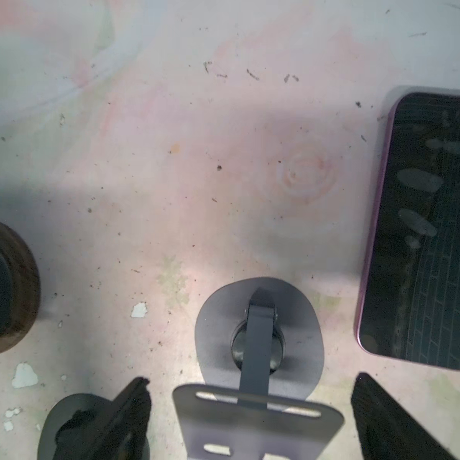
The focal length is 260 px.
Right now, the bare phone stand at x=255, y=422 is 1.1 centimetres from the gripper tips.
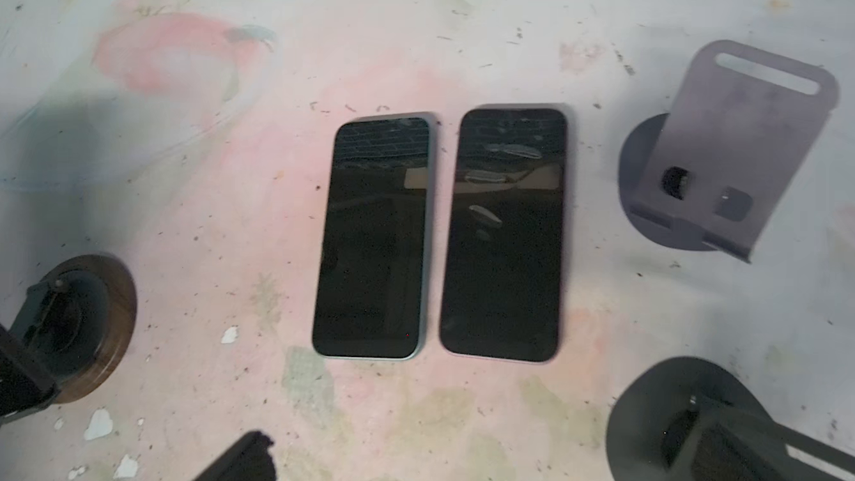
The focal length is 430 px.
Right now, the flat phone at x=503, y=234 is 17.3 centimetres from the gripper tips.
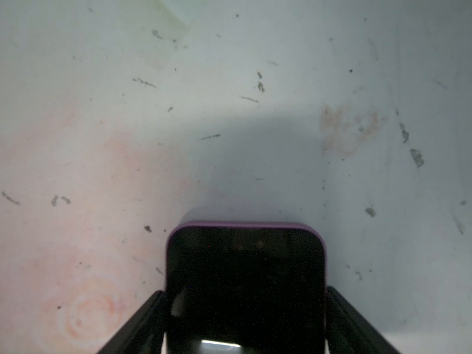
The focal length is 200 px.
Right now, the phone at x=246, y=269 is 1.8 centimetres from the gripper tips.
